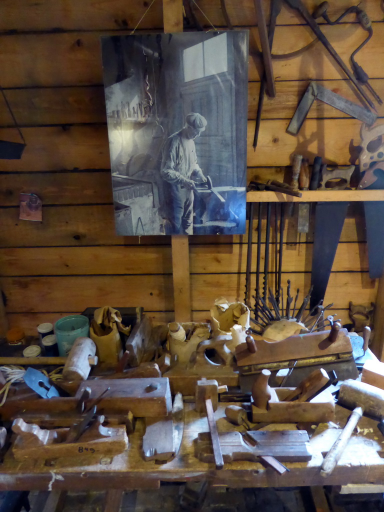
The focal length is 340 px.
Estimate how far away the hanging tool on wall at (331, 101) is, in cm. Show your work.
Endpoints: (292, 115), (376, 115)
True span: about 35.8 cm
Span in pixels = 376 - 292 = 84 px
Depth = focal length * true span / span in pixels = 340 * 35.8 / 84 = 144.9 cm
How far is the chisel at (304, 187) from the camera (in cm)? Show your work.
Endpoints: (305, 158), (303, 233)
True span: about 34.9 cm
Span in pixels = sqrt((305 - 303)^2 + (233 - 158)^2) = 75 px
Depth = focal length * true span / span in pixels = 340 * 34.9 / 75 = 158.2 cm
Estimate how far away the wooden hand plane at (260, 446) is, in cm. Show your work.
Endpoints: (194, 446), (308, 446)
True span: about 31.0 cm
Span in pixels = 308 - 194 = 114 px
Depth = focal length * true span / span in pixels = 340 * 31.0 / 114 = 92.5 cm
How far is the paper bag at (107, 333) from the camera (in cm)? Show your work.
Endpoints: (109, 306), (109, 367)
True span: about 23.5 cm
Span in pixels = 367 - 306 = 61 px
Depth = focal length * true span / span in pixels = 340 * 23.5 / 61 = 131.0 cm
